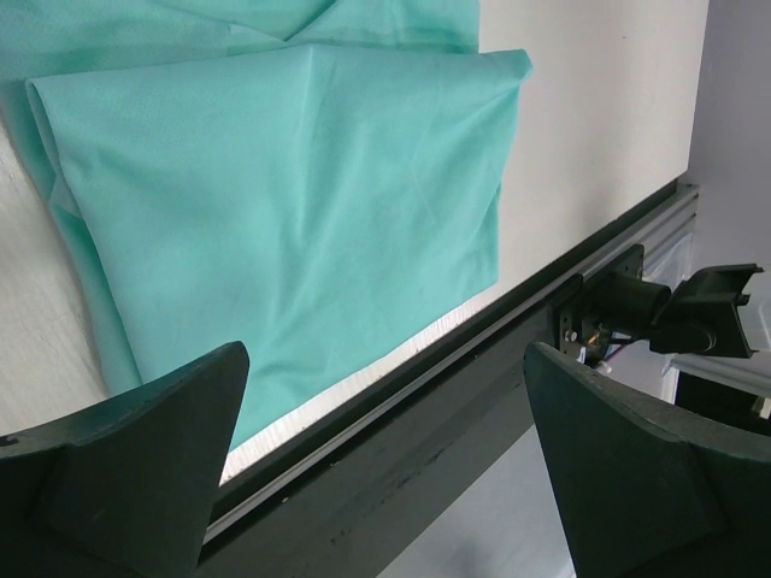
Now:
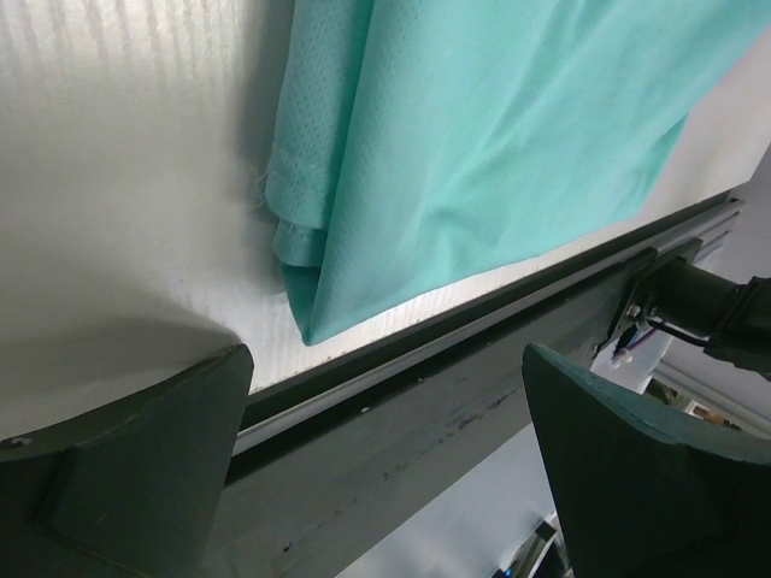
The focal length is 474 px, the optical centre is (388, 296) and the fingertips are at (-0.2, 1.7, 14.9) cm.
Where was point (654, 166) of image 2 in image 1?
[490, 243]
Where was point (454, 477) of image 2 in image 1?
[421, 525]
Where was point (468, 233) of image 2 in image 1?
[293, 372]
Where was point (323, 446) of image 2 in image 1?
[255, 535]
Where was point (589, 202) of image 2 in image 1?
[410, 306]
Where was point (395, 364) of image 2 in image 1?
[303, 463]
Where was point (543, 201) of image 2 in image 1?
[357, 326]
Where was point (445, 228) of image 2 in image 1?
[269, 376]
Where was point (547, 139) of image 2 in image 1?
[336, 290]
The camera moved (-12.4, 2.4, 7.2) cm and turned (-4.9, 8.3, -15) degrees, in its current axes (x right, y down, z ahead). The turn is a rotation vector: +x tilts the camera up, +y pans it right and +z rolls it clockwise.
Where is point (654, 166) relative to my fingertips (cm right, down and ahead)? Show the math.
In image 1: (490, 243)
Lens distortion: small
Without the rotation = (490, 243) rotated by (4.9, -8.3, 15) degrees = (437, 223)
Shift in x = 437 - 654 = -217 px
Pixels from centre = 437 - 388 = 49 px
Depth = (focal length × move right - pixels from centre × move ahead) / shift = (474 × (-12.4) - 49 × 7.2) / (-217) = (-5877.6 - 352.8) / (-217) = -6230.4 / (-217) = 28.7 cm
Right of the camera ≈ 16.3 cm
Down from the camera ≈ -7.9 cm
From the fingertips = (right, down, depth) - fingertips = (16.3, -7.9, 28.7) - (-0.2, 1.7, 14.9) = (16.5, -9.6, 13.8) cm
Between the fingers? no
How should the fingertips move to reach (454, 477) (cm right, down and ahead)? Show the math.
In image 1: (421, 525)
Lens distortion: small
Without the rotation = (421, 525) rotated by (4.9, -8.3, 15) degrees = (299, 471)
Shift in x = 299 - 454 = -155 px
Pixels from centre = 299 - 388 = -89 px
Depth = (focal length × move right - pixels from centre × move ahead) / shift = (474 × (-12.4) - (-89) × 7.2) / (-155) = (-5877.6 - (-640.8)) / (-155) = -5236.8 / (-155) = 33.8 cm
Right of the camera = (x - centre x) × depth / focal length = (454 - 388) × 33.8 / 474 = 4.7 cm
Down from the camera = (y - centre y) × depth / focal length = (477 - 296) × 33.8 / 474 = 12.9 cm
From the fingertips = (right, down, depth) - fingertips = (4.7, 12.9, 33.8) - (-0.2, 1.7, 14.9) = (4.9, 11.2, 18.9) cm
Between the fingers? no
